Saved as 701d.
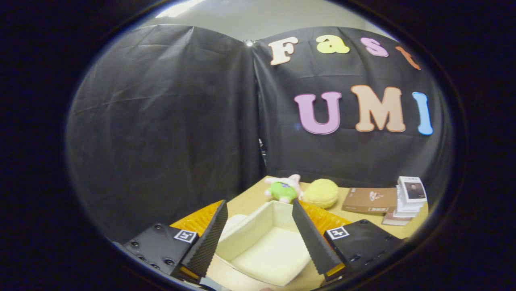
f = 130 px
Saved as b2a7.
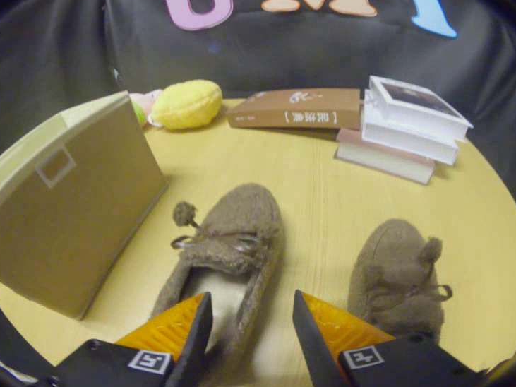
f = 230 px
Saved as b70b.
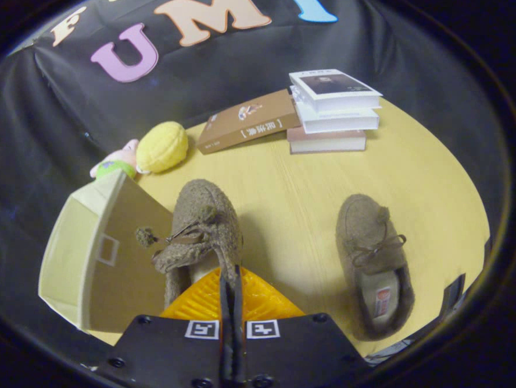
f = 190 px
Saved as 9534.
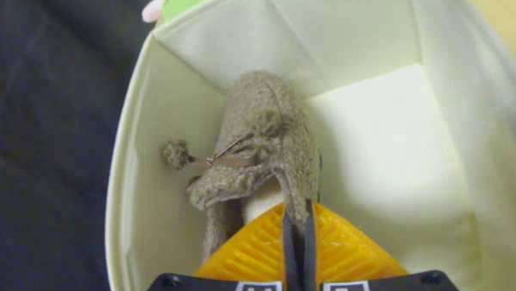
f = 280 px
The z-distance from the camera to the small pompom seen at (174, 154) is 7.5 inches.
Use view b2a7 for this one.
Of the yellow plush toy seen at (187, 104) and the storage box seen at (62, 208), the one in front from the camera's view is the storage box.
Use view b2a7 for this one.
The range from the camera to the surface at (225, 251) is 6.6 inches.
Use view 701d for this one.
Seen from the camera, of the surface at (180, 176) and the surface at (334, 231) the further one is the surface at (180, 176).
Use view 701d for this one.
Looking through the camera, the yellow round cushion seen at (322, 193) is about 18.8 inches away.
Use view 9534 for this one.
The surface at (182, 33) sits 7.7 inches from the camera.
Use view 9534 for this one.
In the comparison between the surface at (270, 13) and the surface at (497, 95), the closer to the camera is the surface at (497, 95).
